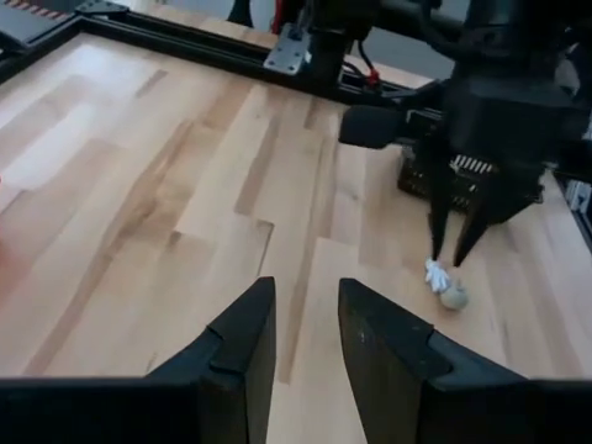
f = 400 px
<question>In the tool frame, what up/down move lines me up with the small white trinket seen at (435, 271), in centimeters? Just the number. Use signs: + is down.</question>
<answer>11.4</answer>
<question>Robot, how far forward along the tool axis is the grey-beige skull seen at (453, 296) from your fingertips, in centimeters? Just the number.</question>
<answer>21.7</answer>
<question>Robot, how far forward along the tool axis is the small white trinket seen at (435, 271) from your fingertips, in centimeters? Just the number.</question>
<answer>24.3</answer>
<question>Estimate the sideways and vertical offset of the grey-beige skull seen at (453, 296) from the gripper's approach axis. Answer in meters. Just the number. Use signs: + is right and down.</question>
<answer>[0.151, 0.126]</answer>
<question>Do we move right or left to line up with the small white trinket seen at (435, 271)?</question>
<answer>right</answer>
